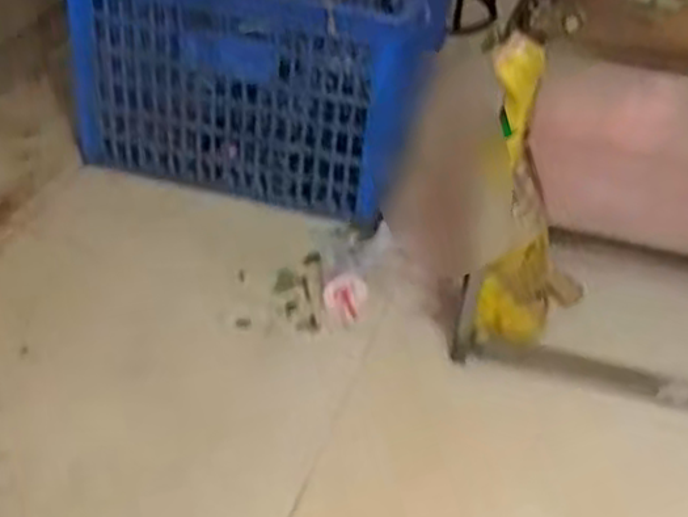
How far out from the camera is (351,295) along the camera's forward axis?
2094mm

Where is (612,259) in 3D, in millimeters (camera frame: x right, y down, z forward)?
(643, 0, 2324)

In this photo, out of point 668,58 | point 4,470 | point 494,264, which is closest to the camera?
point 668,58

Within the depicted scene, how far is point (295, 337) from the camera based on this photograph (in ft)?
6.597

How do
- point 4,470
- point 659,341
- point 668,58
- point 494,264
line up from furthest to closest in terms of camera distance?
point 659,341, point 494,264, point 4,470, point 668,58

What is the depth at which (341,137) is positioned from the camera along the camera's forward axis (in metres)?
2.269

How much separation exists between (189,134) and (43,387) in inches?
29.47

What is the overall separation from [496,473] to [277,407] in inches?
17.07

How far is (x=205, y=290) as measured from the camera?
2.042m

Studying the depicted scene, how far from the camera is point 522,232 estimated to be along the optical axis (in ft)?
6.330

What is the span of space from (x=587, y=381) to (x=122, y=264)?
981 millimetres

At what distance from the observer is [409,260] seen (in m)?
2.169

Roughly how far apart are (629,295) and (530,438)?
58.3cm

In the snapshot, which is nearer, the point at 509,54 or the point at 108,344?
the point at 509,54

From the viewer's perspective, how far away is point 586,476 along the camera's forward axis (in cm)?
181.7

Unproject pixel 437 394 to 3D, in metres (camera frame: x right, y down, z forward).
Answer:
(0.184, 0.268, 1.937)

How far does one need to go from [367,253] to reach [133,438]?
0.684 metres

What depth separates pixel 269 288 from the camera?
2.090 metres

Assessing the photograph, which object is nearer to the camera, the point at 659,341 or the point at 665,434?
the point at 665,434

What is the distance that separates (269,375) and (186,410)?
0.595 feet

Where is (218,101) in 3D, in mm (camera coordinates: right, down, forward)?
(-301, -374, 2291)

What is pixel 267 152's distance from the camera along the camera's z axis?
2.345 m

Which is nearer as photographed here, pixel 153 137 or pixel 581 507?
pixel 581 507
